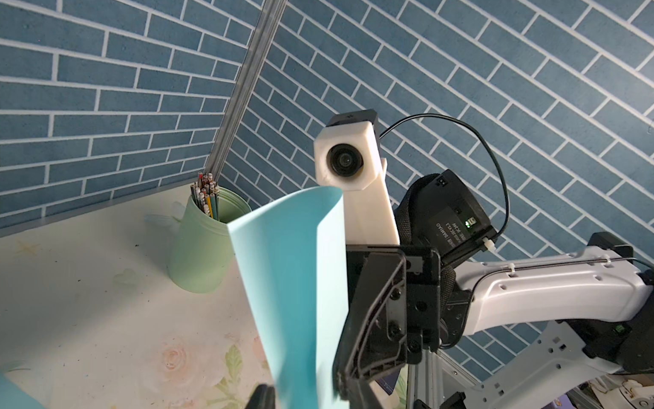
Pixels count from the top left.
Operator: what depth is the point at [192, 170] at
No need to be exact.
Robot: 77 centimeters
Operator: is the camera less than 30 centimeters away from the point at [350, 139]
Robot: yes
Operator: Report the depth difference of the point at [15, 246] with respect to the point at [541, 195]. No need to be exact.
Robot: -22 centimeters
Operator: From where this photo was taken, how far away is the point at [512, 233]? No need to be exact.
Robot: 65 centimeters
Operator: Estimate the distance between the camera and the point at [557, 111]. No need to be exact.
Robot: 57 centimeters
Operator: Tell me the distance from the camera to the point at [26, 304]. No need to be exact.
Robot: 35 centimeters
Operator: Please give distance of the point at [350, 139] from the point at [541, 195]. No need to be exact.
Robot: 63 centimeters
